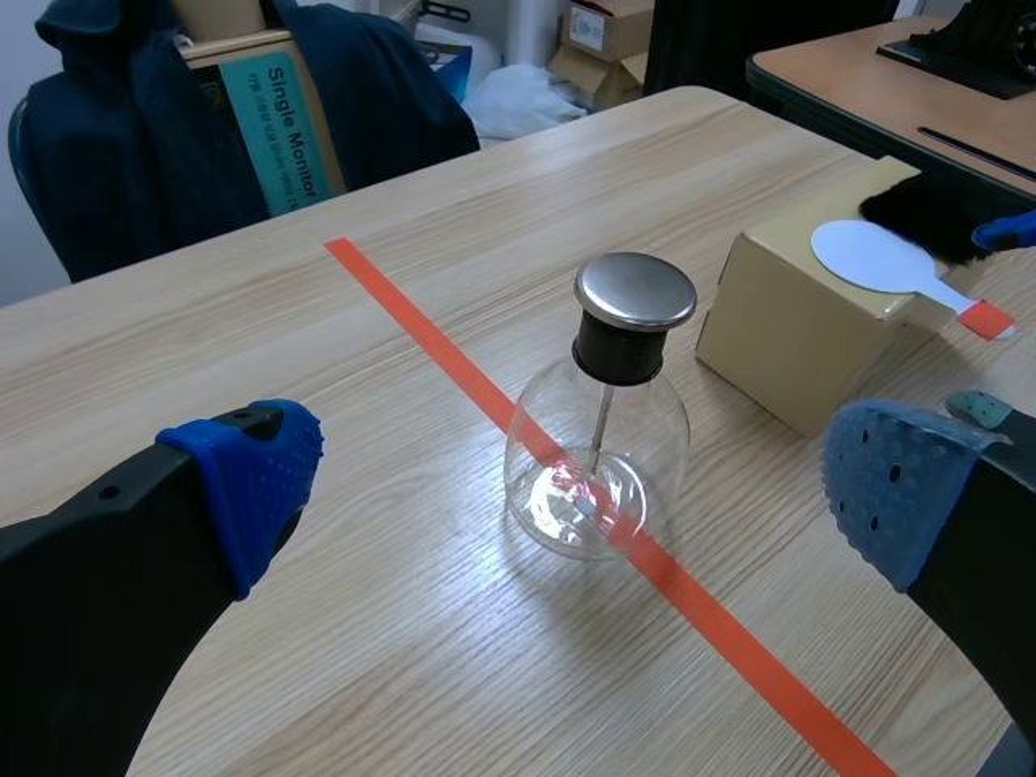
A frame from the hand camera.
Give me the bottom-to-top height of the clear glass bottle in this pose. It's 153 mm tall.
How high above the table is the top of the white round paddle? It reaches 106 mm.
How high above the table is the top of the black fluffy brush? It reaches 114 mm.
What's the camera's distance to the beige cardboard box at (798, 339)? Maybe 374 mm.
